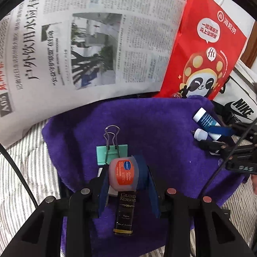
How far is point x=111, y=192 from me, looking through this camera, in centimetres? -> Maybe 12.6 centimetres.
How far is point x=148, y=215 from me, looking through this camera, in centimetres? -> Maybe 12.4 centimetres.
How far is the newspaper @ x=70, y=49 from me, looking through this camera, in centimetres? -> Maybe 10.8 centimetres.
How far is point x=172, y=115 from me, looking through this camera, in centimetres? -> Maybe 23.5 centimetres.
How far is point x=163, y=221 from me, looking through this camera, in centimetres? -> Maybe 11.9 centimetres.
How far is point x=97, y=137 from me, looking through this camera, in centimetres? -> Maybe 17.7 centimetres.
